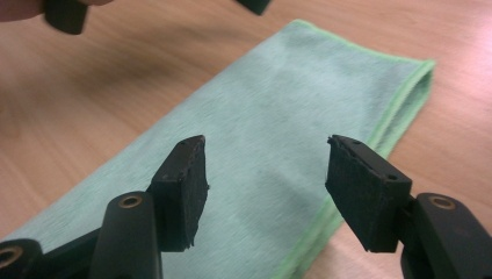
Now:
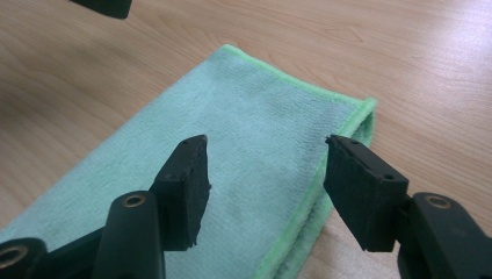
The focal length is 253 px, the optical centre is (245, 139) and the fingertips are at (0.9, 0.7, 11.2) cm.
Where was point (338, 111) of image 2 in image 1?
[400, 69]
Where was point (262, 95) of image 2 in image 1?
[331, 59]
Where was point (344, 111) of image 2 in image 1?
[406, 68]
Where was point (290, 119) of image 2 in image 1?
[357, 76]
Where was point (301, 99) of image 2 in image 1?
[366, 61]
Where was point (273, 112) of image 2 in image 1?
[342, 71]
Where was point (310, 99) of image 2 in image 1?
[374, 61]
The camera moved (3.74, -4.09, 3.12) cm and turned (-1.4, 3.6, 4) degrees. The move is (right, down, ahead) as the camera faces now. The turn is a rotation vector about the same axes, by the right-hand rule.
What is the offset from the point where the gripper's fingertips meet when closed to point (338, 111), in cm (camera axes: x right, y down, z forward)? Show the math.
In image 1: (400, 69)
Lens distortion: small
Without the rotation = (400, 69) rotated by (1.4, -3.6, -4) degrees = (375, 55)
Disparity in y = 55 - 111 = -56 px
Pixels from centre = 55 - 139 = -84 px
Depth = (focal length * move down - pixels from centre * move ahead) / disparity = (253 * (-4.09) - (-84) * 3.12) / (-56) = (-1034.77 - (-262.08)) / (-56) = -772.69 / (-56) = 13.8 cm
Right of the camera = (x - centre x) * depth / focal length = (338 - 245) * 13.8 / 253 = 5.1 cm
Down from the camera = (y - centre y) * depth / focal length = (111 - 139) * 13.8 / 253 = -1.5 cm
Offset = (right, down, depth) - fingertips = (5.1, -1.5, 13.8) - (0.9, 0.7, 11.2) = (4.2, -2.2, 2.6) cm
If I closed now, would that point be between the fingertips? no
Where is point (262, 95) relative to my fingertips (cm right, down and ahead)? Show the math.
In image 1: (331, 59)
Lens distortion: small
Without the rotation = (331, 59) rotated by (1.4, -3.6, -4) degrees = (308, 48)
Disparity in y = 48 - 95 = -47 px
Pixels from centre = 48 - 139 = -91 px
Depth = (focal length * move down - pixels from centre * move ahead) / disparity = (253 * (-4.09) - (-91) * 3.12) / (-47) = (-1034.77 - (-283.92)) / (-47) = -750.85 / (-47) = 16.0 cm
Right of the camera = (x - centre x) * depth / focal length = (262 - 245) * 16.0 / 253 = 1.1 cm
Down from the camera = (y - centre y) * depth / focal length = (95 - 139) * 16.0 / 253 = -2.8 cm
Offset = (right, down, depth) - fingertips = (1.1, -2.8, 16.0) - (0.9, 0.7, 11.2) = (0.2, -3.5, 4.8) cm
If I closed now, would that point be between the fingertips? no
